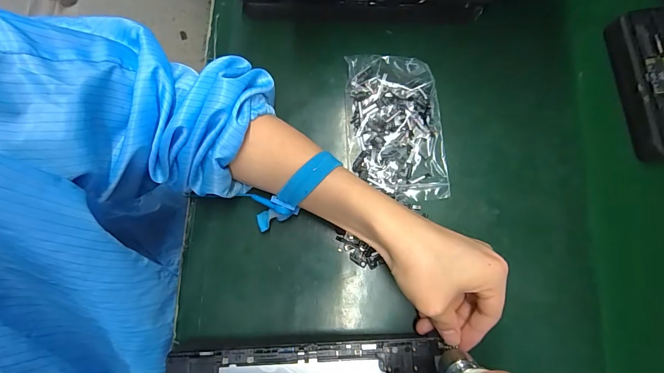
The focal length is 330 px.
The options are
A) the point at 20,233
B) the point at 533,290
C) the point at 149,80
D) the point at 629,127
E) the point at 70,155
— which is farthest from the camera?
the point at 629,127

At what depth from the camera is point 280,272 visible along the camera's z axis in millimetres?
315

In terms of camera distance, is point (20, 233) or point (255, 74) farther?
point (255, 74)

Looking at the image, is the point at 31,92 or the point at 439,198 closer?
the point at 31,92

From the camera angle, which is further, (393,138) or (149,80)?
(393,138)

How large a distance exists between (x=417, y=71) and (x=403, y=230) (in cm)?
17.5

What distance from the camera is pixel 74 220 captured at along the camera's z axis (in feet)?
0.649

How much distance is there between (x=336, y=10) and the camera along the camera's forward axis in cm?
35.2

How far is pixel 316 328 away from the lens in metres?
0.308

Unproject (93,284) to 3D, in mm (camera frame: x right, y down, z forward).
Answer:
(-159, 65, 222)

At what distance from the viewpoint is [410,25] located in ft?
1.184

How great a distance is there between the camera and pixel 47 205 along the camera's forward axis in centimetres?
18.5

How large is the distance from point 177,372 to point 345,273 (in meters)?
0.162

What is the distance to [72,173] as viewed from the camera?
20.7cm

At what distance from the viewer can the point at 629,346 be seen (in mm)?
300

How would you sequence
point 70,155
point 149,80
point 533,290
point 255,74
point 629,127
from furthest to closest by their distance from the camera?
point 629,127 → point 533,290 → point 255,74 → point 149,80 → point 70,155

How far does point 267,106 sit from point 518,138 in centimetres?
25.2

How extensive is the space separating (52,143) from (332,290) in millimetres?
236

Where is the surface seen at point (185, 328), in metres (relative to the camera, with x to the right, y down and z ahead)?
(-0.135, 0.131, 0.307)

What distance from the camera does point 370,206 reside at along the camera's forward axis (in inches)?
9.87

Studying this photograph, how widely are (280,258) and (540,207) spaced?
25.9cm

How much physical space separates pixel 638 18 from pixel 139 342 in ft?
1.883

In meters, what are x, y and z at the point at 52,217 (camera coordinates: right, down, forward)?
(-0.158, 0.017, 0.188)
